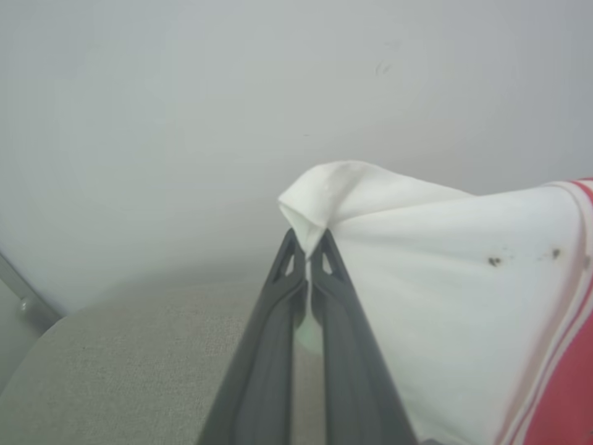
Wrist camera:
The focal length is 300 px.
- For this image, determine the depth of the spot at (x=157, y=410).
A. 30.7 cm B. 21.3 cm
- A
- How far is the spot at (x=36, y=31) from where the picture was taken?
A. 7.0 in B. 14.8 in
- B
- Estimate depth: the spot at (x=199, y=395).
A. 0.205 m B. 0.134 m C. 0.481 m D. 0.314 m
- D
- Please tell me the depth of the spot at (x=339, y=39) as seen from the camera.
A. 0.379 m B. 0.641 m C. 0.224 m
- A
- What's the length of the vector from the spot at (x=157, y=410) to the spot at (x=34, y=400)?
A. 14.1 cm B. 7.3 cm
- A
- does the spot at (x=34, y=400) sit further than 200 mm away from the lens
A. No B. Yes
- B
